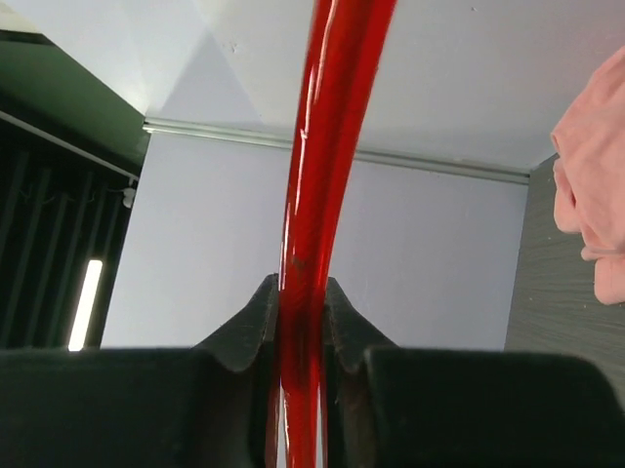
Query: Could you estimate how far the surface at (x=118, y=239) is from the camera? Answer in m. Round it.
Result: 2.75 m
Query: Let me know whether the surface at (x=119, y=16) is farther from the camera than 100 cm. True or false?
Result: false
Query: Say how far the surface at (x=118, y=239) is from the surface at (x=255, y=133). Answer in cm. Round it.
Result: 218 cm
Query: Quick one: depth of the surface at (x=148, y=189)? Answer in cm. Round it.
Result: 103 cm
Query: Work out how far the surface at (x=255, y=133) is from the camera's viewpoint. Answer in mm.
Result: 970 mm
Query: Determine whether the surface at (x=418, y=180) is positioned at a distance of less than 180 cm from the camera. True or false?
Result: true
